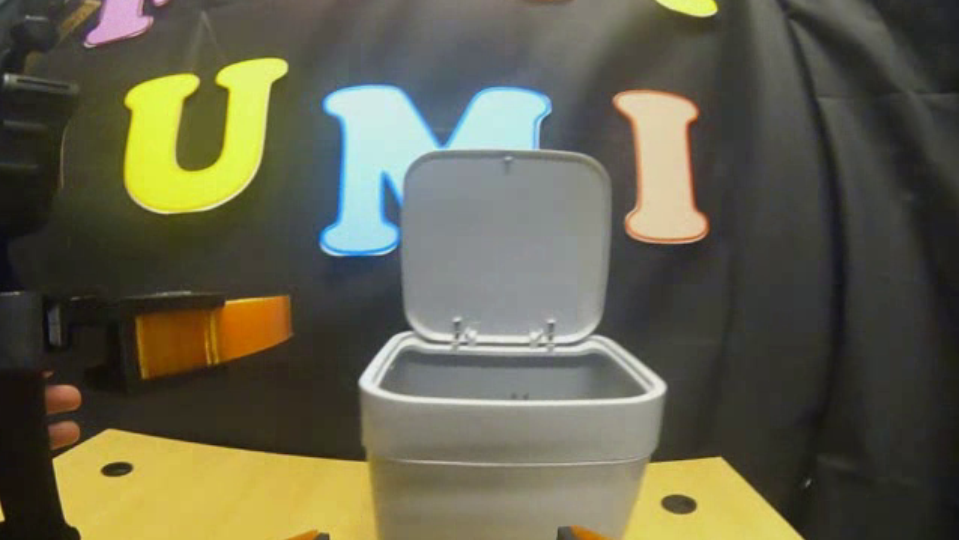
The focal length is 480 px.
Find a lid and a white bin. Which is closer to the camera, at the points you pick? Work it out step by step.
Lid: pixel (507, 209), depth ~ 44.5 cm
White bin: pixel (513, 408), depth ~ 26.9 cm
Comparison: 26.9 < 44.5
Closer: white bin
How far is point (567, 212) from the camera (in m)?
0.443
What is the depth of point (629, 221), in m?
0.721
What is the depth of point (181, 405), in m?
0.714
